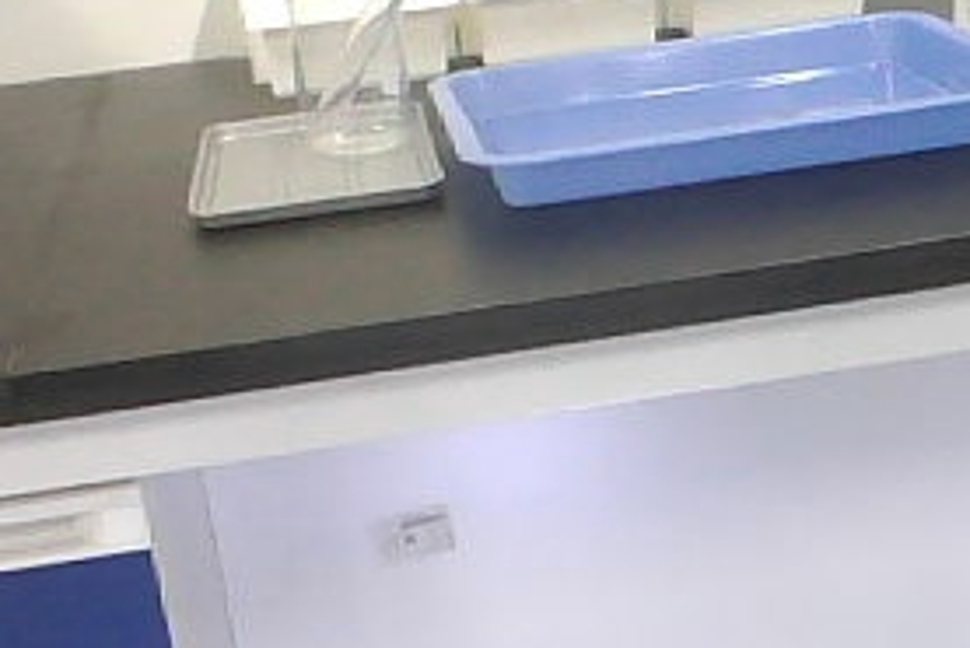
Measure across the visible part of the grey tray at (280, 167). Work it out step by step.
Real size ≈ 14.7 cm
Edges: (193, 178), (433, 149)
Apparent size = √((433 − 193)² + (178 − 149)²) = 242 px
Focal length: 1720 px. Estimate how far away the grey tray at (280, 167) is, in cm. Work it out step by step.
Distance = focal length × real size / apparent size = 1720 × 14.7 / 242 = 104.5 cm
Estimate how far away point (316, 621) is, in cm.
125.9
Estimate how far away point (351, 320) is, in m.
0.792
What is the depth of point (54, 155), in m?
1.168
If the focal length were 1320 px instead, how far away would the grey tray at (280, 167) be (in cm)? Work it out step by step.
Distance = focal length × real size / apparent size = 1320 × 14.7 / 242 = 80.2 cm
